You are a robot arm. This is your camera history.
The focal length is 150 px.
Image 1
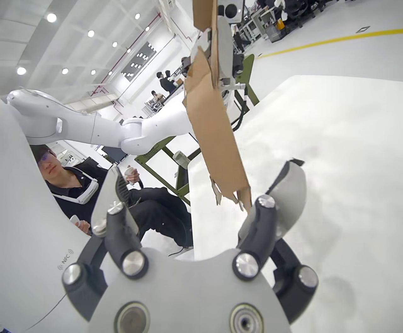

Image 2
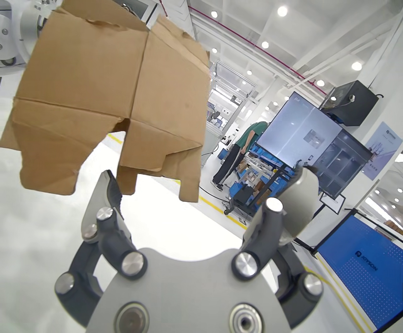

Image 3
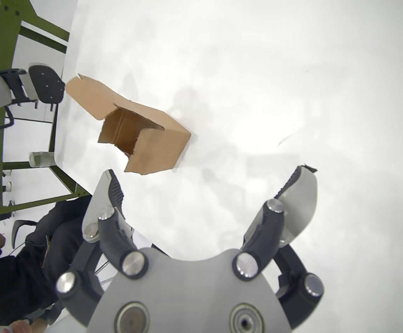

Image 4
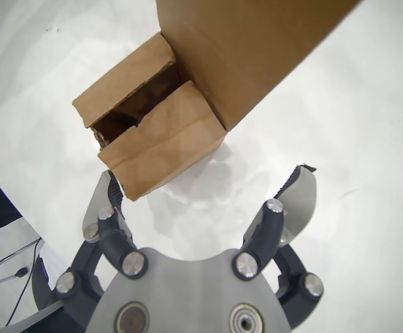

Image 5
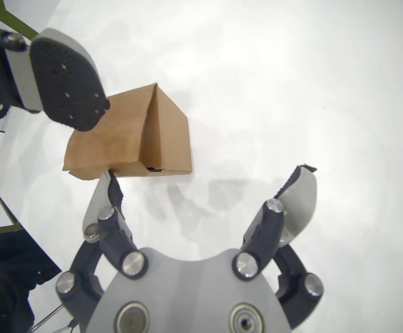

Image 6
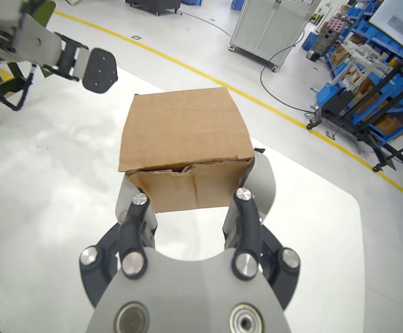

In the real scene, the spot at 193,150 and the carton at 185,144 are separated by 0.7 cm, point to point.
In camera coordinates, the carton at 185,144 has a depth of 9.7 cm.
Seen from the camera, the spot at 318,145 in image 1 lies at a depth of 32.5 cm.
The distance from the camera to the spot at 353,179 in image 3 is 18.5 cm.
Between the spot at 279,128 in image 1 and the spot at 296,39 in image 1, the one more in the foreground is the spot at 279,128 in image 1.
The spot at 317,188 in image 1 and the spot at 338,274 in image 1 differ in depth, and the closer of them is the spot at 338,274 in image 1.
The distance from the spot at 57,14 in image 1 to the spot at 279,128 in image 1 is 532.2 cm.
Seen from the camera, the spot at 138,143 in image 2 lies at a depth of 13.1 cm.
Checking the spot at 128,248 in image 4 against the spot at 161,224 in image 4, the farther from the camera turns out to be the spot at 161,224 in image 4.
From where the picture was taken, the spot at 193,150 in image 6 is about 9.4 cm away.
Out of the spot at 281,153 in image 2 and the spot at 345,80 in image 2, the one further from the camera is the spot at 345,80 in image 2.
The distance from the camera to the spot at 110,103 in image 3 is 14.1 cm.
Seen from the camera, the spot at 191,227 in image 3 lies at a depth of 30.4 cm.
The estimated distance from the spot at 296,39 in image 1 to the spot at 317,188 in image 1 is 406.8 cm.
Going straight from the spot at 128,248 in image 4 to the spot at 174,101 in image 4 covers 8.5 cm.
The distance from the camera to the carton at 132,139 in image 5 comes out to 11.7 cm.
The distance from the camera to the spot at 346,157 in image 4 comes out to 16.3 cm.
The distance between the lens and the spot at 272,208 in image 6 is 36.1 cm.
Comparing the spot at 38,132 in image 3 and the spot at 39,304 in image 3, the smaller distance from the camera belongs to the spot at 39,304 in image 3.
